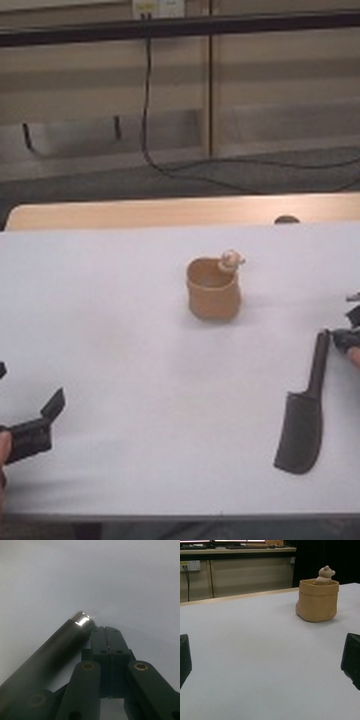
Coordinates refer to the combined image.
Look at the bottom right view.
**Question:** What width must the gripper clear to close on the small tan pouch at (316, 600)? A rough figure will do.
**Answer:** 75 mm

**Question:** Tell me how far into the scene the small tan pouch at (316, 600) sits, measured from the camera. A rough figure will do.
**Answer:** 317 mm

